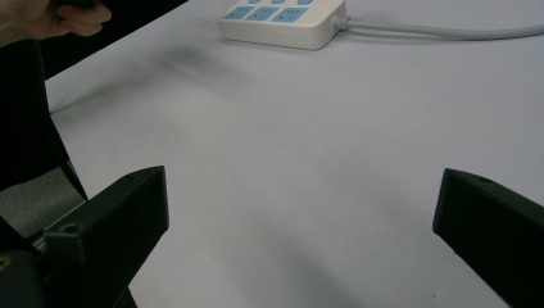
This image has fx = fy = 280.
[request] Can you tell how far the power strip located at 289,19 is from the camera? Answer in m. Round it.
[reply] Close to 0.31 m.
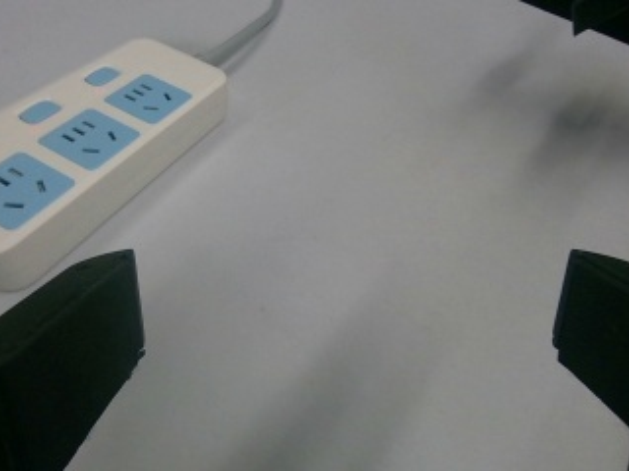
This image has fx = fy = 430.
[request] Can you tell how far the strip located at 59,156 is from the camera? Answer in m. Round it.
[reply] Close to 0.20 m.
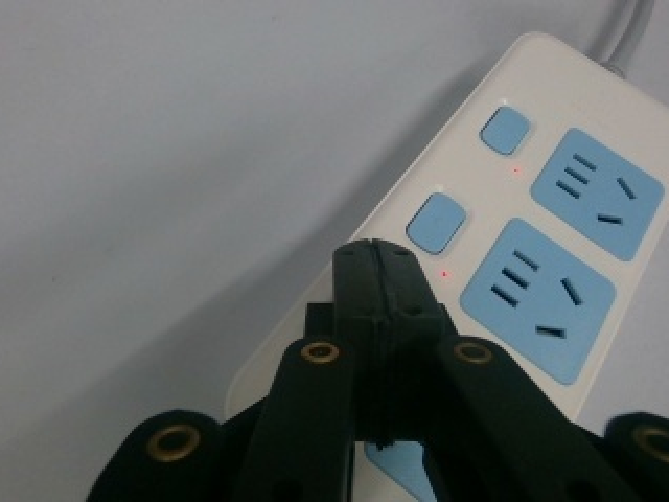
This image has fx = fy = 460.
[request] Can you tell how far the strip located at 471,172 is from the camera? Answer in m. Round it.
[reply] Close to 0.13 m.
